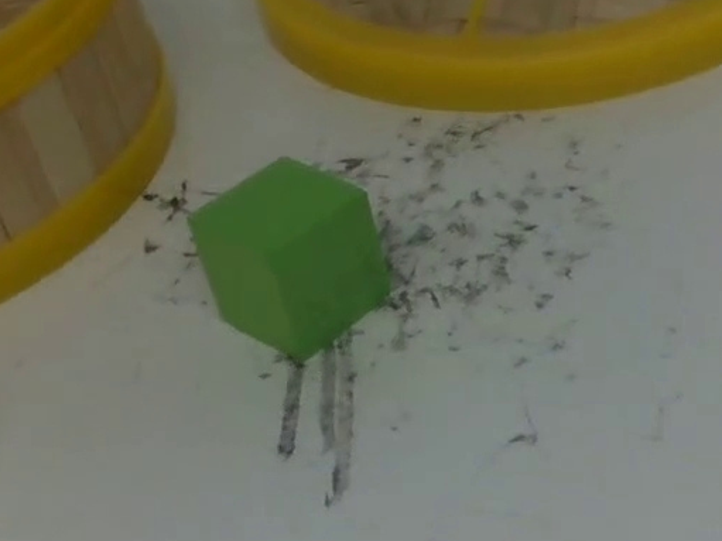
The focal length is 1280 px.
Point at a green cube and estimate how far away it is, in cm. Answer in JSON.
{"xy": [284, 233], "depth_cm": 31.5}
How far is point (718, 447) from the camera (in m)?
0.291
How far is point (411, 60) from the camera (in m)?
0.410
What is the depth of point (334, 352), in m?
0.334
